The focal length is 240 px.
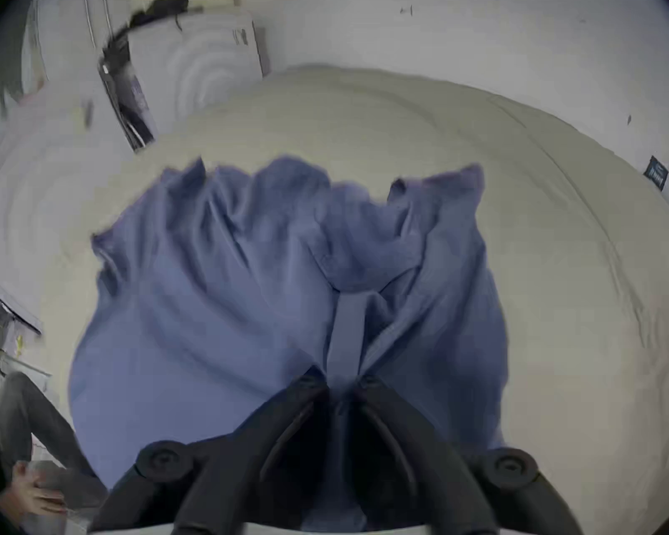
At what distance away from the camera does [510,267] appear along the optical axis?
0.471 feet

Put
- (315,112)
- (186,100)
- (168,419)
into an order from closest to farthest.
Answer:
(168,419), (315,112), (186,100)

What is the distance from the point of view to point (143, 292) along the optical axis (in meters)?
0.16

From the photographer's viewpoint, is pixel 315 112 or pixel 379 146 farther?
pixel 315 112

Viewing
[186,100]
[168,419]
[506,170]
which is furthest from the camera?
[186,100]

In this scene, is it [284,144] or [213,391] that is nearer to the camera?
[213,391]

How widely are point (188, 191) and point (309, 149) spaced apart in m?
0.14

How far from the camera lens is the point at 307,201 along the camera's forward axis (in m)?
0.18

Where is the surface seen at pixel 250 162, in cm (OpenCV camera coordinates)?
(-10.1, -12.7, 25.8)

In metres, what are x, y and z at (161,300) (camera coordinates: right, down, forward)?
(-0.137, 0.026, 0.154)

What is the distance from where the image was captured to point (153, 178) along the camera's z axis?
289 millimetres

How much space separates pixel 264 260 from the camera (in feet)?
0.52

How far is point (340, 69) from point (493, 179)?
0.80m

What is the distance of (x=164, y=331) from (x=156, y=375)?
0.110 feet

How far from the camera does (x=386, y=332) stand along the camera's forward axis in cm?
12.5

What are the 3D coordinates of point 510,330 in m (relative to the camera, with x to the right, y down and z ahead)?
(0.110, 0.039, 0.118)

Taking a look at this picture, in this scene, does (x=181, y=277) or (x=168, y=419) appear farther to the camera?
(x=181, y=277)

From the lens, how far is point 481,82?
573 mm

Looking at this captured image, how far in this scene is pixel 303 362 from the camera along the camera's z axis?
0.12m

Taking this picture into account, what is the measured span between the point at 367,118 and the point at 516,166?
22.1 cm

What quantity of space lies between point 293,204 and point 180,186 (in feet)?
0.45

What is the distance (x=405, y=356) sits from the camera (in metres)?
0.12

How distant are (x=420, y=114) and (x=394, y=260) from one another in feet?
1.03
